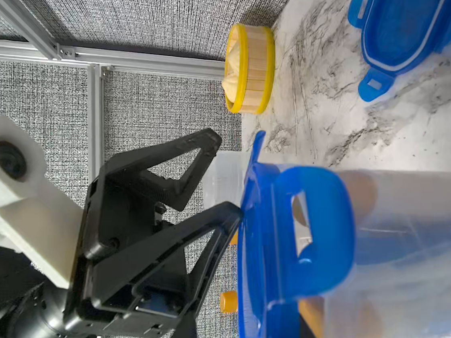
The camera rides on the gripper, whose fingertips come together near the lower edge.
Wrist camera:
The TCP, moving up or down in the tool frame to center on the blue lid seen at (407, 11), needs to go 10 cm up.
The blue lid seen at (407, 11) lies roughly 24 cm from the fingertips.
